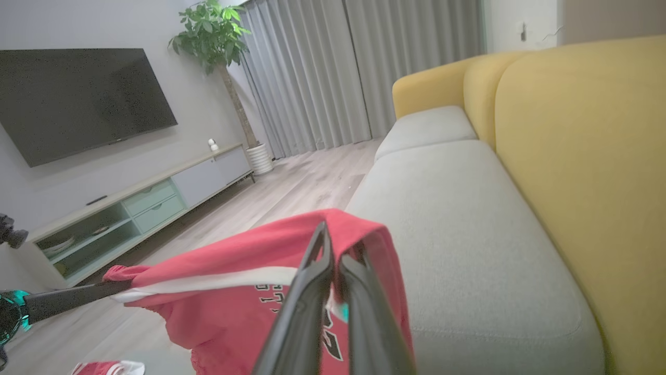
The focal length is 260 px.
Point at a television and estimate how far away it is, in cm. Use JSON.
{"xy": [84, 100], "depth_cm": 188.1}
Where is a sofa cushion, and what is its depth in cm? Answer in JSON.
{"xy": [500, 315], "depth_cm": 41.9}
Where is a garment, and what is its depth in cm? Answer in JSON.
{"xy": [216, 283], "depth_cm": 17.7}
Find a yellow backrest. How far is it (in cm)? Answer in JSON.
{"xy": [581, 100], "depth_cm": 46.4}
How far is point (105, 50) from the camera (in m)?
2.026
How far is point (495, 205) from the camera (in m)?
0.682
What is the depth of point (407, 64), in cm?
308.5
